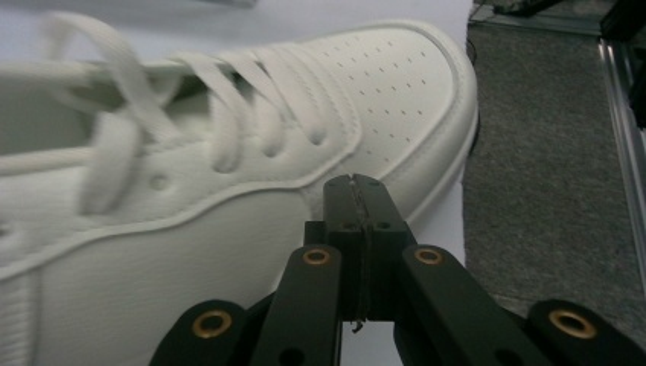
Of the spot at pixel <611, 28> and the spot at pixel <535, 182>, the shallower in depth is the spot at pixel <535, 182>.
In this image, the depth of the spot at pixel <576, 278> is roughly 782 mm.
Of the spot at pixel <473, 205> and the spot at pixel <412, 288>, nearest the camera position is the spot at pixel <412, 288>.
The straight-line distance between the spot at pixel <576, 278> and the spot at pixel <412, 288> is 951 mm.
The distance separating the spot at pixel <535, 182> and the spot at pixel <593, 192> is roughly 152 mm.
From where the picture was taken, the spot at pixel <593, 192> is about 873 mm away.
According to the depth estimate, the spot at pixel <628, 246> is 814 mm from the camera.
